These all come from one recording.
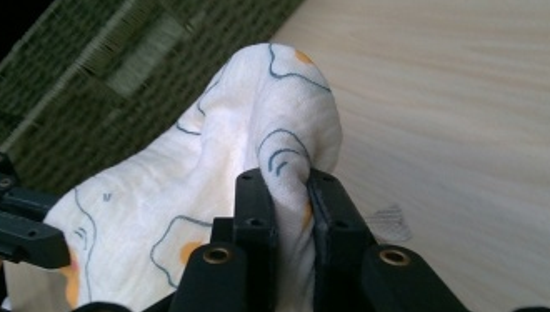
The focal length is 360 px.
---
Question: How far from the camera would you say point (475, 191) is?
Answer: 200 millimetres.

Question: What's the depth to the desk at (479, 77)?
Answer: 234 millimetres.

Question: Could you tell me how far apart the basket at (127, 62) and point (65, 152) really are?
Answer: 94 millimetres.

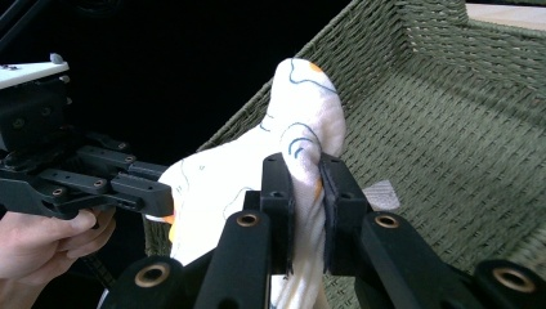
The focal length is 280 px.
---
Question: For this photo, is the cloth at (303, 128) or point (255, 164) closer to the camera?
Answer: The cloth at (303, 128).

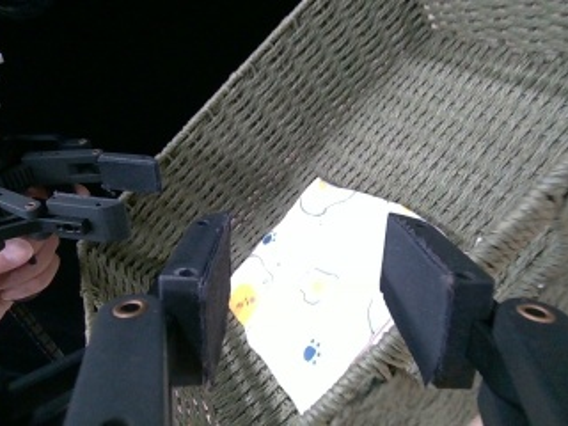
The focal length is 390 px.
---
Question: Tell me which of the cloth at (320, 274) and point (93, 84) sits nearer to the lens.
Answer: The cloth at (320, 274).

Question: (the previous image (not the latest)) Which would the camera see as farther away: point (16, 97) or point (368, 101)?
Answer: Point (368, 101).

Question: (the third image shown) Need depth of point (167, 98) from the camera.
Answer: 916 millimetres.

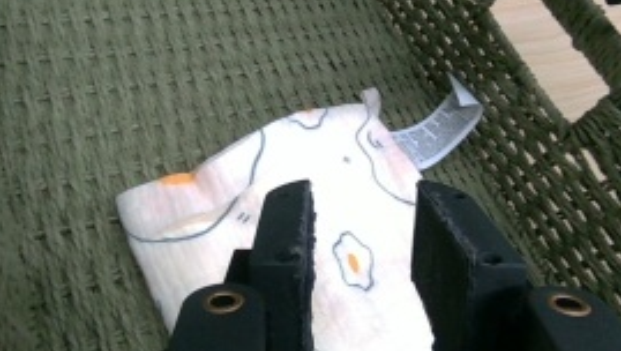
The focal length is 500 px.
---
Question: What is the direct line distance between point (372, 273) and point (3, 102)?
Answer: 199 millimetres.

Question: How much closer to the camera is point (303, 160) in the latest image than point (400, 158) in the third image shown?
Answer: 74 millimetres.

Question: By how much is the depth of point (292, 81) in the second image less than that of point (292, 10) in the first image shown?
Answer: 247 millimetres.

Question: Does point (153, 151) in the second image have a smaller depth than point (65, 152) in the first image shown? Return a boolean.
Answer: False

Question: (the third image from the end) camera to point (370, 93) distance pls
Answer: 374 millimetres.

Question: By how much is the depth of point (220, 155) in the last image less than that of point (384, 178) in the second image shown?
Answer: 66 millimetres.

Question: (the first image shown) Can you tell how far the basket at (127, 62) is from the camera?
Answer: 303 millimetres.

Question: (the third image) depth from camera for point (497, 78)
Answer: 310 millimetres.

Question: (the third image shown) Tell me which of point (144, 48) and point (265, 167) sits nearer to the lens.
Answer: Point (265, 167).

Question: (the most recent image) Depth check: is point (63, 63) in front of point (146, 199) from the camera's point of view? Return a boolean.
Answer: False

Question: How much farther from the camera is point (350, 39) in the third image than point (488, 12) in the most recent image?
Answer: 77 millimetres.

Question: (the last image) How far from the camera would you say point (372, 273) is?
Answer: 239 millimetres.

